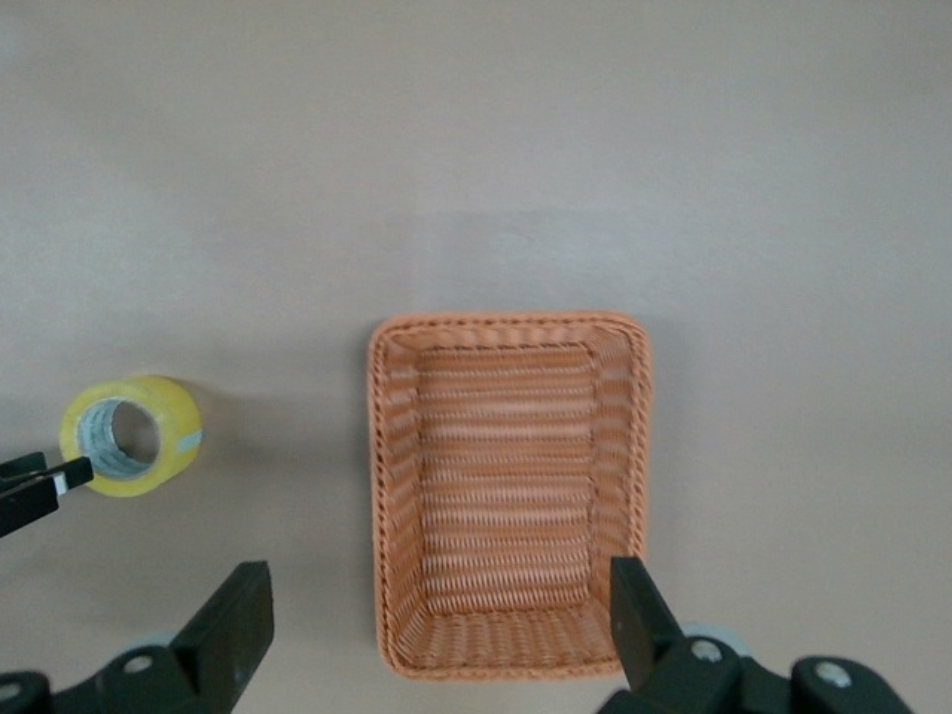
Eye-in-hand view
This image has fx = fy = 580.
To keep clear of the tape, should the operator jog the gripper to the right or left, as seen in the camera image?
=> right
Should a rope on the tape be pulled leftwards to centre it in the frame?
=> no
